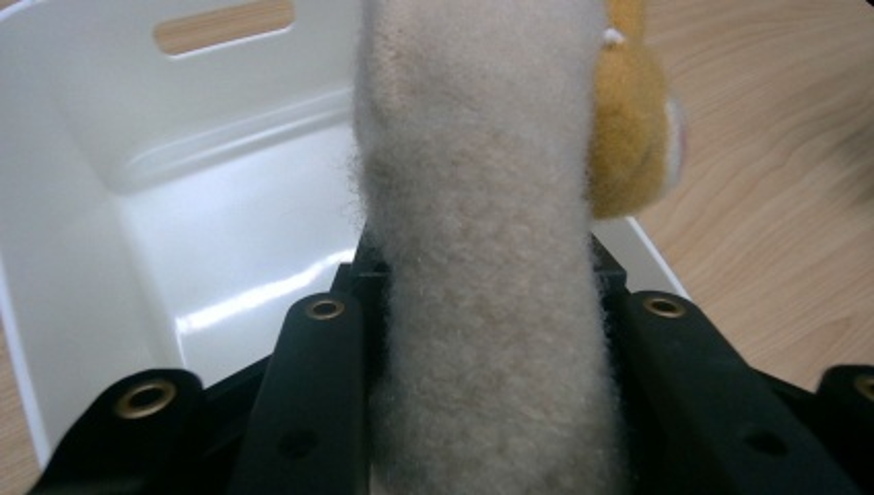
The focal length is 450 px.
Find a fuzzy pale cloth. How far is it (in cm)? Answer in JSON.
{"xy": [495, 415], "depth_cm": 6.3}
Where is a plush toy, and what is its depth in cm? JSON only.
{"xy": [635, 151], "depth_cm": 9.2}
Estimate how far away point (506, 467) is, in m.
0.061
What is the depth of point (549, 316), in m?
0.068
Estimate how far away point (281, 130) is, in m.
0.279
